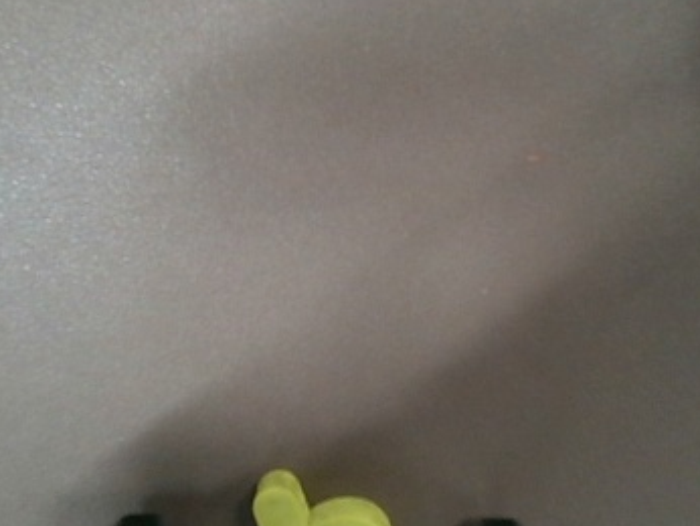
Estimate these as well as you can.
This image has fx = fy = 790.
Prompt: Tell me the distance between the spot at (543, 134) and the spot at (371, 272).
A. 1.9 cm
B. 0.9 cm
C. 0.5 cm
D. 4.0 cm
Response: D

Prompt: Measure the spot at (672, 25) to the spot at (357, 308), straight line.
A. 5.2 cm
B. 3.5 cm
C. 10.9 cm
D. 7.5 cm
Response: D

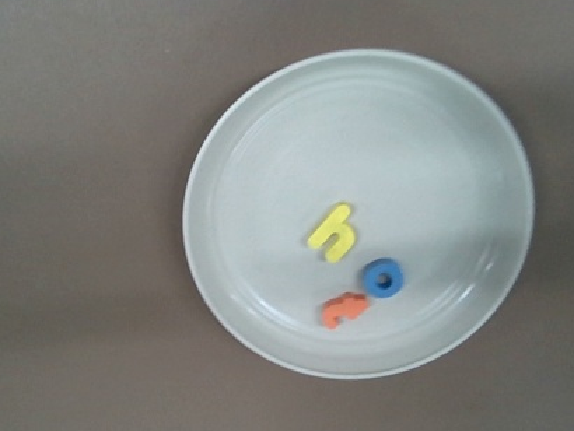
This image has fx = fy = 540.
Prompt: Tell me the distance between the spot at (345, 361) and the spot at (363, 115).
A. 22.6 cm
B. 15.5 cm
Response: B

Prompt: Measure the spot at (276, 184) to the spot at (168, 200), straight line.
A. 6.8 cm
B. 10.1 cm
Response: A

